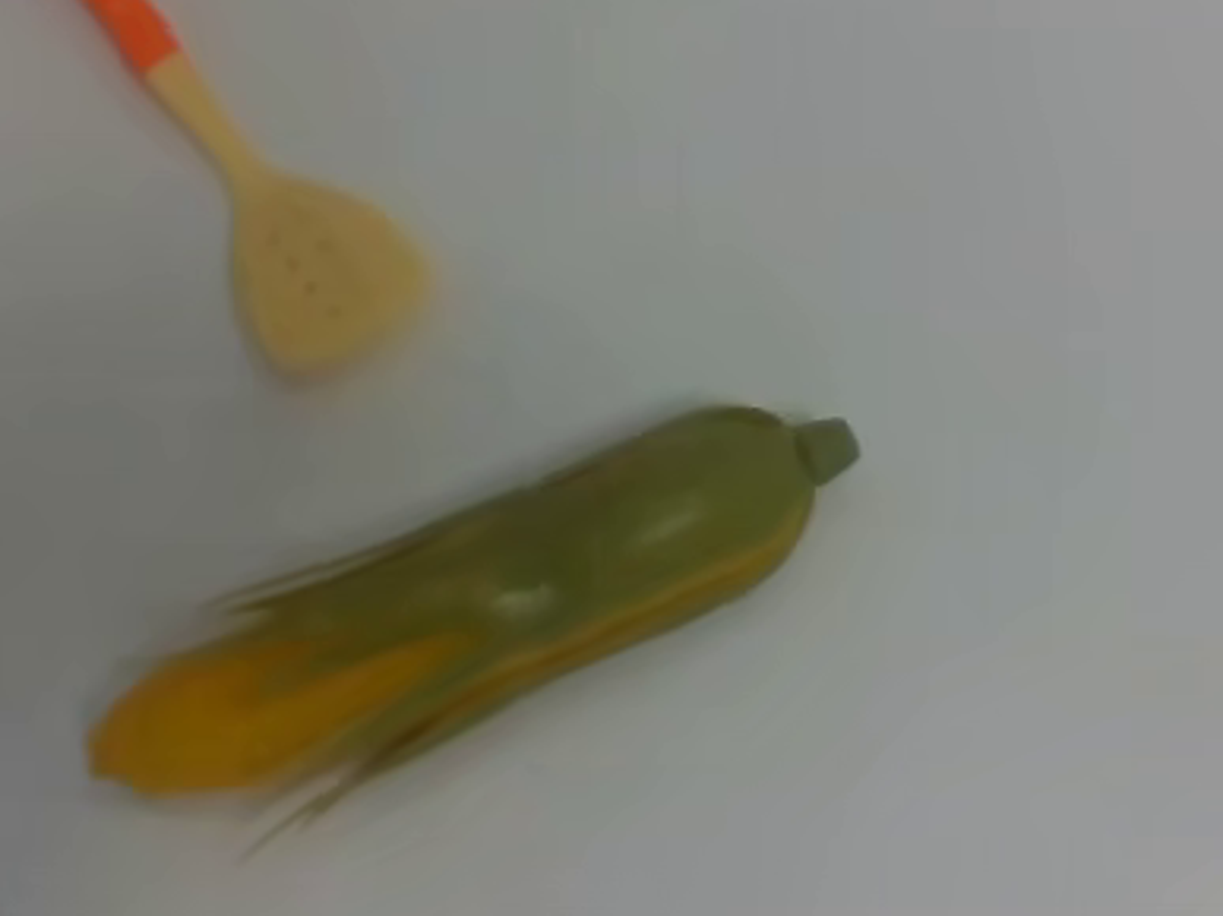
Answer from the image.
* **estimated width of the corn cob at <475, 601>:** 49 mm.
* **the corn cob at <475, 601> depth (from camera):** 467 mm.
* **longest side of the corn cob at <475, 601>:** 198 mm.
